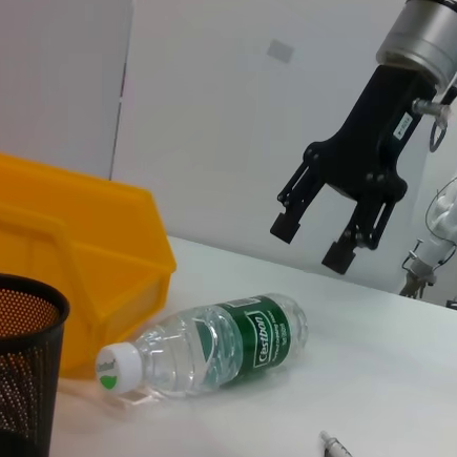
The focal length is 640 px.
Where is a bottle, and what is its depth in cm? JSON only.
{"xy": [203, 348], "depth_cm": 45.3}
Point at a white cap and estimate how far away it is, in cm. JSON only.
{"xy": [119, 369], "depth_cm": 41.3}
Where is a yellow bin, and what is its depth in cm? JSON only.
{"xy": [86, 235], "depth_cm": 55.6}
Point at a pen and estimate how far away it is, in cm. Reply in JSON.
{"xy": [336, 454], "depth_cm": 41.8}
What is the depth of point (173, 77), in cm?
82.5
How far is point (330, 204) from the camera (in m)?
0.821
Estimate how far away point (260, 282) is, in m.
0.750
